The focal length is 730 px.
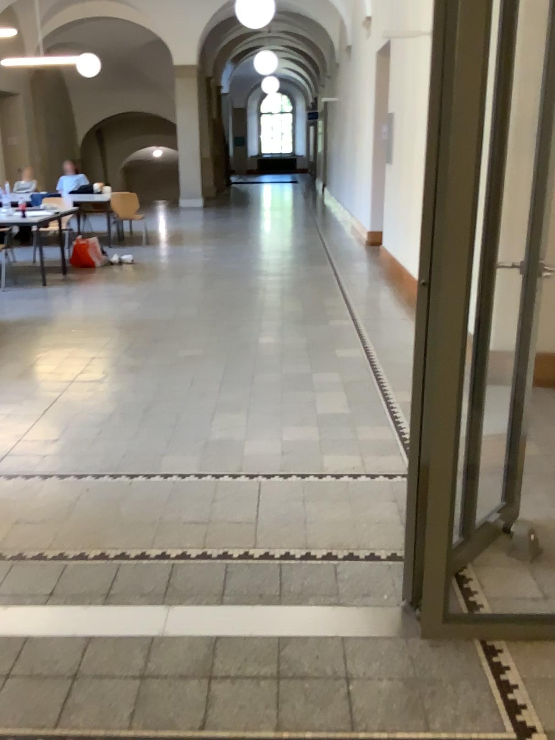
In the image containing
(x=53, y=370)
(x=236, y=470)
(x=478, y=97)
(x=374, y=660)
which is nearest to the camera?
(x=478, y=97)

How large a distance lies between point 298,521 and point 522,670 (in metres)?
1.10

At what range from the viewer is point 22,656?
87.4 inches

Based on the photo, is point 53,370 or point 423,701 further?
point 53,370

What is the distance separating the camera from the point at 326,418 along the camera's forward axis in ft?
13.6

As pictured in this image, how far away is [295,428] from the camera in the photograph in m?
4.01

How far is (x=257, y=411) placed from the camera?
14.0 feet

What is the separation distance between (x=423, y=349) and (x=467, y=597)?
905 millimetres

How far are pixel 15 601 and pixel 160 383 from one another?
7.68 feet

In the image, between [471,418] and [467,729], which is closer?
[467,729]

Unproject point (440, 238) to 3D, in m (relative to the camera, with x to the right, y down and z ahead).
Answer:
(0.45, -0.36, 2.04)

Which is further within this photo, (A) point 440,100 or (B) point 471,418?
(B) point 471,418

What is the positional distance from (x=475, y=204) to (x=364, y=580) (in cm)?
137

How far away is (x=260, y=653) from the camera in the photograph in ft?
7.34

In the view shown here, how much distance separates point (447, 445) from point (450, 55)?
1.10 metres

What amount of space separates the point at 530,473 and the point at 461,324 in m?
0.98

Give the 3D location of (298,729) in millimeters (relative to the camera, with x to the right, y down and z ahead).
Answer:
(56, 957, 1942)

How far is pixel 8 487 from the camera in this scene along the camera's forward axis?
131 inches

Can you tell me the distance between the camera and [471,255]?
6.60 feet

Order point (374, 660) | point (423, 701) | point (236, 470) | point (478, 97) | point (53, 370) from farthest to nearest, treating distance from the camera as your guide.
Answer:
point (53, 370)
point (236, 470)
point (374, 660)
point (423, 701)
point (478, 97)

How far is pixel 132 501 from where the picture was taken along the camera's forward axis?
321cm

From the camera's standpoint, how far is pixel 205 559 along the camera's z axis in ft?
8.99

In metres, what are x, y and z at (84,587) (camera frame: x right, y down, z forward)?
(-0.68, 0.77, 2.56)
